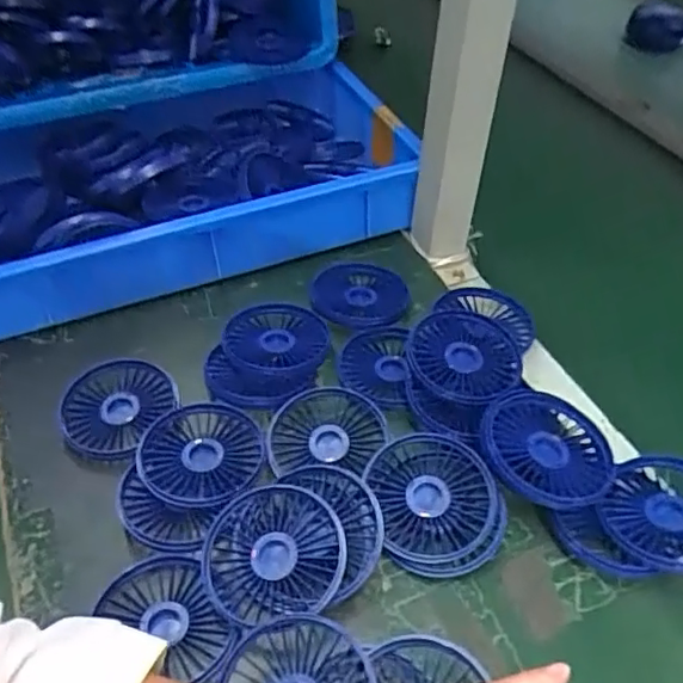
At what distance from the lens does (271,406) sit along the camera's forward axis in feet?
1.707

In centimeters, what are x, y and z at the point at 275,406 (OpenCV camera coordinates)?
(-5.0, 4.9, 52.0)

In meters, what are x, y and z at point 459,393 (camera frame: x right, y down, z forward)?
(0.088, 0.039, 0.515)

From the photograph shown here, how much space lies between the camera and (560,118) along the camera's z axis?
90.6 centimetres

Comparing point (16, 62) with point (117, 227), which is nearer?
point (117, 227)

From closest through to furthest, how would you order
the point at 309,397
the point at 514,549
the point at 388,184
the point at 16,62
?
the point at 514,549, the point at 309,397, the point at 388,184, the point at 16,62

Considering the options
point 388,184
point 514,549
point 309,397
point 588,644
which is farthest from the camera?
point 388,184

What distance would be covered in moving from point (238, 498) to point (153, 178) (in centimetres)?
33.3

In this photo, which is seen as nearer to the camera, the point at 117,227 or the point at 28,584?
the point at 28,584

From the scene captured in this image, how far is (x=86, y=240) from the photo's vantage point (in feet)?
1.895

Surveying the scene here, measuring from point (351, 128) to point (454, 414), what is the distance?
1.339 feet

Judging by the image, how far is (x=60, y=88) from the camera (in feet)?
2.476

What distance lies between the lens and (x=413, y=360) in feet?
1.780

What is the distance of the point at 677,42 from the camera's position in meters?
1.076

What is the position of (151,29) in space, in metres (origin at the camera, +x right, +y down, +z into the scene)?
(-0.223, -0.365, 0.809)

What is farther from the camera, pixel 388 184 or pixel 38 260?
pixel 388 184

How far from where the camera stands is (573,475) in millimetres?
457

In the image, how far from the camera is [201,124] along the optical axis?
2.533 ft

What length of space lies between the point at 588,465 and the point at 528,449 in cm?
4.0

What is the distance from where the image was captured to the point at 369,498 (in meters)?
0.448

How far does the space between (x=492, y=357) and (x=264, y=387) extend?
17.7 centimetres

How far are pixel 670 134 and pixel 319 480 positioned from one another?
2.572ft

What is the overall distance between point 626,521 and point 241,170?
472 mm
